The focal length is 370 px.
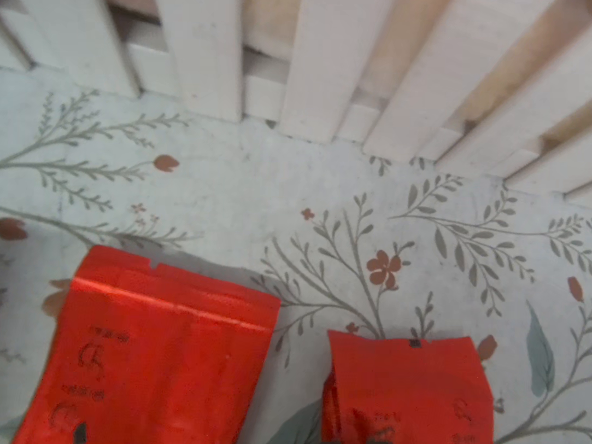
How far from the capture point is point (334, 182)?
0.134 m

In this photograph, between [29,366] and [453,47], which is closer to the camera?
[453,47]

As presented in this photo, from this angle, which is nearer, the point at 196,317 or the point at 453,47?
the point at 453,47

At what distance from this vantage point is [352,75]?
10.3 cm

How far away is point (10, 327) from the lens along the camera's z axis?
4.36 inches

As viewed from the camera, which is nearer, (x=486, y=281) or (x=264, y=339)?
(x=264, y=339)

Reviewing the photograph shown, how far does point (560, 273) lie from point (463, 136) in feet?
0.234

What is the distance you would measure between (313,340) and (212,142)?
0.071 meters

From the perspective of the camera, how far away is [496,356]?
12.3cm

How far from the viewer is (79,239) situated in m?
0.119

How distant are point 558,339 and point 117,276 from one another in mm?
155

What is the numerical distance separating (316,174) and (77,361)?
86 mm

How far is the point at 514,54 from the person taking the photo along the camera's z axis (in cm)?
9.1

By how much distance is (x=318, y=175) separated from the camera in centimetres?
13.5

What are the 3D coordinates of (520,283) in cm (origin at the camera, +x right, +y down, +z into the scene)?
(9.0, 2.3, 13.2)

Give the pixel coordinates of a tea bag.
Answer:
[434, 383]

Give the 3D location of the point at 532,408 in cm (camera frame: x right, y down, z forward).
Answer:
(8.8, 6.5, 11.9)

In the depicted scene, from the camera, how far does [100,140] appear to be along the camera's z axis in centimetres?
12.9
